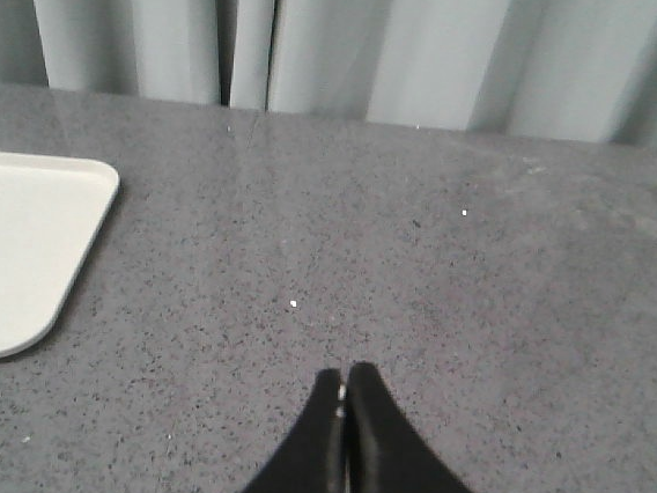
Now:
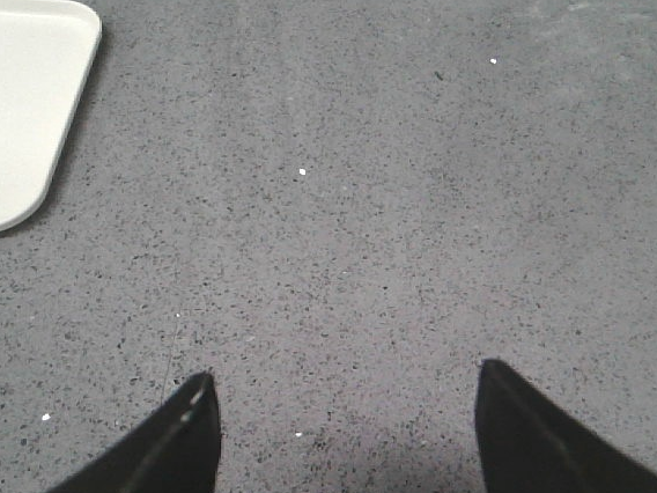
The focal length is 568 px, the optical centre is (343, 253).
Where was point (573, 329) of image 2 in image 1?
[553, 451]
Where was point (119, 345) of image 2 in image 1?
[110, 465]
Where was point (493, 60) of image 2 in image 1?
[464, 212]
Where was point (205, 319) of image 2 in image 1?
[195, 441]
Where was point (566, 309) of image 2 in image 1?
[545, 432]
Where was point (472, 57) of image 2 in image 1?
[445, 209]
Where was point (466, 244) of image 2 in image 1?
[447, 370]
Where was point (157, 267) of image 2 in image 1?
[153, 390]
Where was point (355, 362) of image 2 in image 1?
hidden
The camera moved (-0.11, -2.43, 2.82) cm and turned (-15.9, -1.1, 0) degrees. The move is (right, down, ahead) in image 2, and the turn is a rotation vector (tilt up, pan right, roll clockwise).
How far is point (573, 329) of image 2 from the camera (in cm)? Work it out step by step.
Same point in image 1: (553, 451)
Lens distortion: small
Corrected for the turn = (553, 451) rotated by (15.9, 1.1, 0) degrees = (554, 287)
Parallax in y = 287 − 329 = -42 px
Pixels from centre = 287 − 253 = 34 px
Depth = (focal length × move down − pixels from centre × move ahead) ÷ parallax = (568 × (-2.43) − 34 × 2.82) ÷ (-42) = (-1380.24 − 95.88) ÷ (-42) = -1476.12 ÷ (-42) = 35.1 cm
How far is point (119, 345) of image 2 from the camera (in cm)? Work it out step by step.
Same point in image 1: (110, 465)
Lens distortion: small
Corrected for the turn = (110, 465) rotated by (15.9, 1.1, 0) degrees = (136, 297)
Parallax in y = 297 − 345 = -48 px
Pixels from centre = 297 − 253 = 44 px
Depth = (focal length × move down − pixels from centre × move ahead) ÷ parallax = (568 × (-2.43) − 44 × 2.82) ÷ (-48) = (-1380.24 − 124.08) ÷ (-48) = -1504.32 ÷ (-48) = 31.3 cm
